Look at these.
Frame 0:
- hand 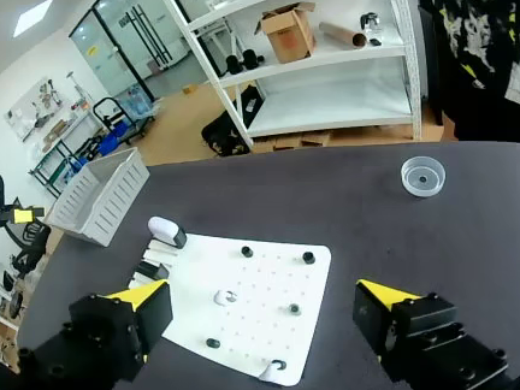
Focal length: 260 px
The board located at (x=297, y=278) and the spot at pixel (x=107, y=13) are 169 inches apart.
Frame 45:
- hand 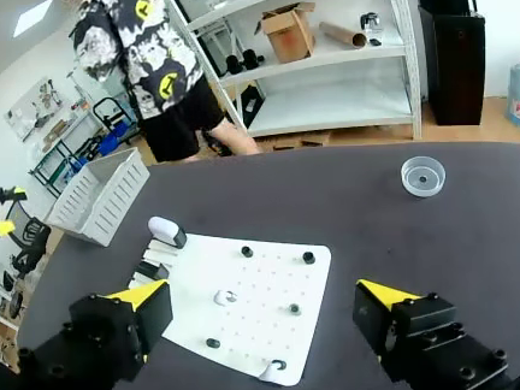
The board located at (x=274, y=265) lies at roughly 12 inches from the camera.
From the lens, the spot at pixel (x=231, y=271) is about 12 inches away.
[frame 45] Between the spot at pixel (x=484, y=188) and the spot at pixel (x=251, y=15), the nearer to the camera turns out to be the spot at pixel (x=484, y=188).
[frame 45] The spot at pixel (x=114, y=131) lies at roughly 117 inches from the camera.
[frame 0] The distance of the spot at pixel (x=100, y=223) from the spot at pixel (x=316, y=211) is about 17 inches.
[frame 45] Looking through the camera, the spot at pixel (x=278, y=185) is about 15 inches away.
